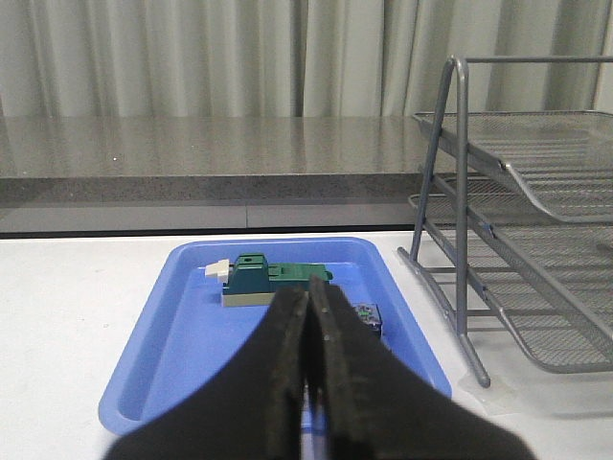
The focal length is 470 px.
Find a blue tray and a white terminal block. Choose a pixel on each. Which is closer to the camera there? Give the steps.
Blue tray: pixel (184, 337), depth ~ 46.8 cm
White terminal block: pixel (220, 268), depth ~ 52.4 cm
Compare the depths: 46.8 < 52.4
Answer: blue tray
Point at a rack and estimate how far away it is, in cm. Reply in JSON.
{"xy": [533, 283], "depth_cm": 35.3}
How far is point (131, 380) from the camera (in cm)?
37.9
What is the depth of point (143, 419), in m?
0.365
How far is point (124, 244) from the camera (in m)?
0.689
